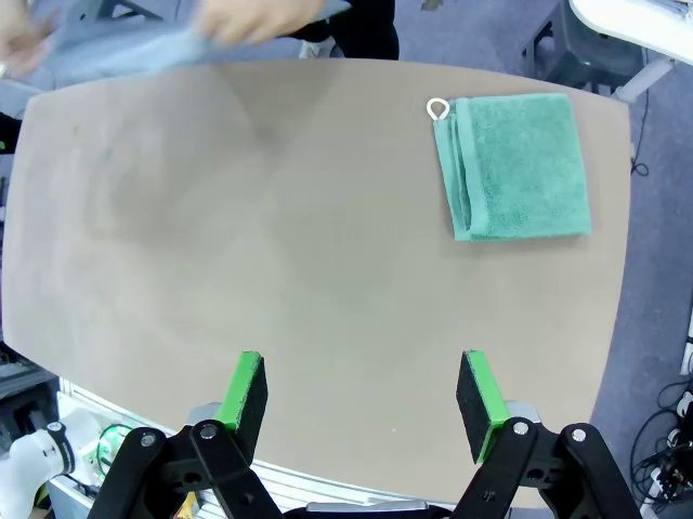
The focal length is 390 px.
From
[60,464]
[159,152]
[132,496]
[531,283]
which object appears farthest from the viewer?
[60,464]

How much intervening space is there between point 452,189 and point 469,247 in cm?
7.5

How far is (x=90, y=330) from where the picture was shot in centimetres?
60.4

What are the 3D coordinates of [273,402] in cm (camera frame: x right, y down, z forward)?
(-10.6, 19.4, 53.4)

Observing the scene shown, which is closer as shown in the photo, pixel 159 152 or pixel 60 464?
pixel 159 152

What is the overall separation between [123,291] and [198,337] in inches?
6.54

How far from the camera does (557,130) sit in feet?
1.40

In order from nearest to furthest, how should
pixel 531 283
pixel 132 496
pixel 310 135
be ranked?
pixel 132 496
pixel 531 283
pixel 310 135

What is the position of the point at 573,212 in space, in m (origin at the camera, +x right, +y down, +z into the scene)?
(0.277, -0.068, 0.424)

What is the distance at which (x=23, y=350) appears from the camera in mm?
659

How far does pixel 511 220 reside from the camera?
17.07 inches

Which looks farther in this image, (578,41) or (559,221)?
(578,41)

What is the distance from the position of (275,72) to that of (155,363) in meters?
0.49

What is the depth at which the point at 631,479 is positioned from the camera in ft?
3.94

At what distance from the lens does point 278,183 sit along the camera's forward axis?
1.711 feet

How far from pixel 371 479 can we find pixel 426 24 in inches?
60.40

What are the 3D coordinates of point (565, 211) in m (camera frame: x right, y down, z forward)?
(0.266, -0.069, 0.425)

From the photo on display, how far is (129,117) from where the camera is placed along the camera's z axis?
1.884 ft

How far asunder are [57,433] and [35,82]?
2259 millimetres

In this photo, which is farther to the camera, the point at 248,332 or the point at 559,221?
the point at 248,332

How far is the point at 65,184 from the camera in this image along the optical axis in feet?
2.00

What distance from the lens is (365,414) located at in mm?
507

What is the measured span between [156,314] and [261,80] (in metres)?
0.39
